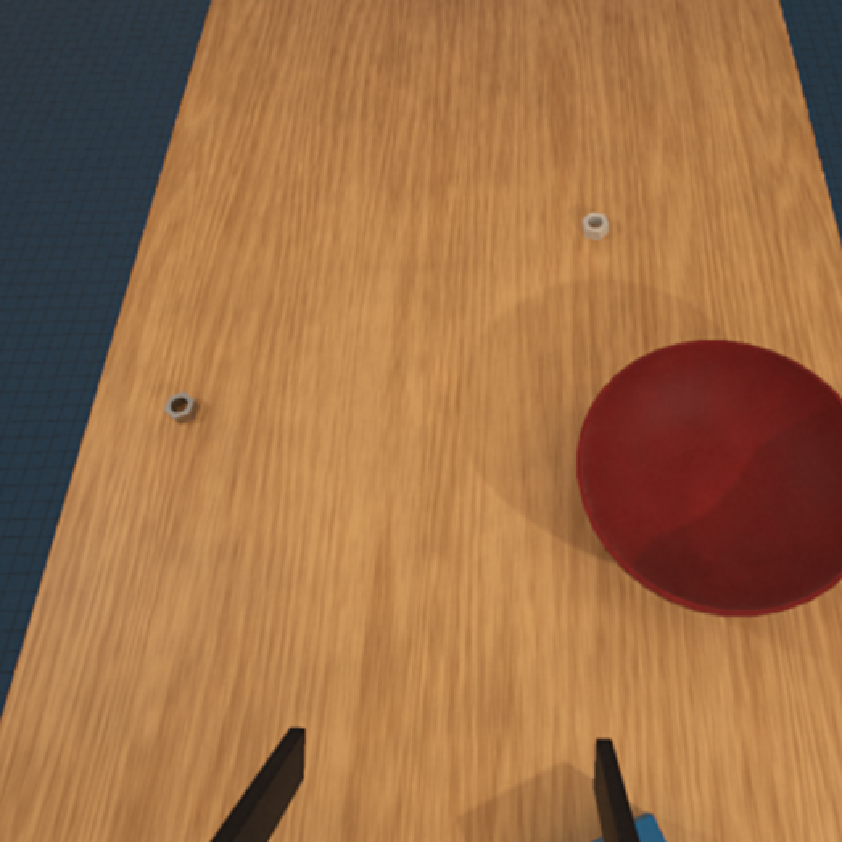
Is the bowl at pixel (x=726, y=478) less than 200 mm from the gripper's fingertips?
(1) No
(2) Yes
1
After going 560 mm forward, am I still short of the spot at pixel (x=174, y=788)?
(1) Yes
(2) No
2
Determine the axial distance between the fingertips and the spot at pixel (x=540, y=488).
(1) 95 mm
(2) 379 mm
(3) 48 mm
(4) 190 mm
2
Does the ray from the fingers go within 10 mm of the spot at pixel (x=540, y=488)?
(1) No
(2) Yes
1
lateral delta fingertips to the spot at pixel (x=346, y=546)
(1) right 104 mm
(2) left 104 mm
2
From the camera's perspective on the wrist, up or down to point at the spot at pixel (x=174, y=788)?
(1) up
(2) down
2
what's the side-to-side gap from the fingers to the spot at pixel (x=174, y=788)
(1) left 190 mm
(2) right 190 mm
1
